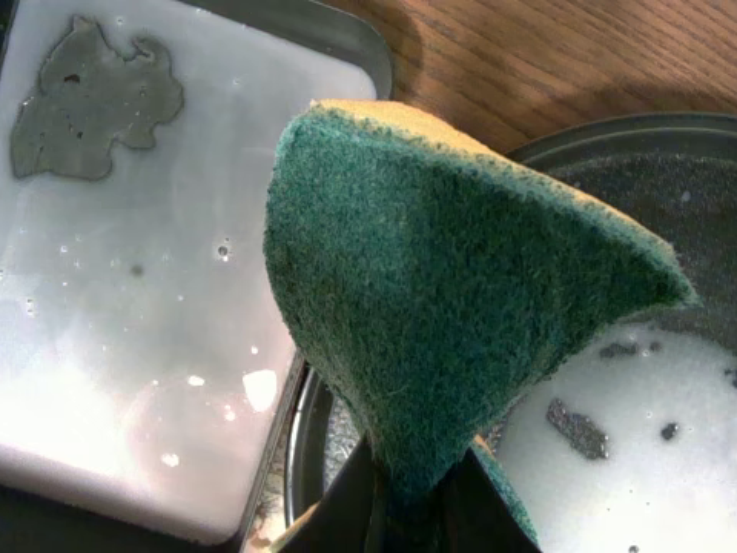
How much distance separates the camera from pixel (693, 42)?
around 224 millimeters
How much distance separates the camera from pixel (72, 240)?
around 248 millimeters
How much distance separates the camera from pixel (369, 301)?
around 73 millimeters
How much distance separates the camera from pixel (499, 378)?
around 71 millimeters
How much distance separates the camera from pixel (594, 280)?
around 67 millimeters
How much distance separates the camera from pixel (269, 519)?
around 258 millimeters
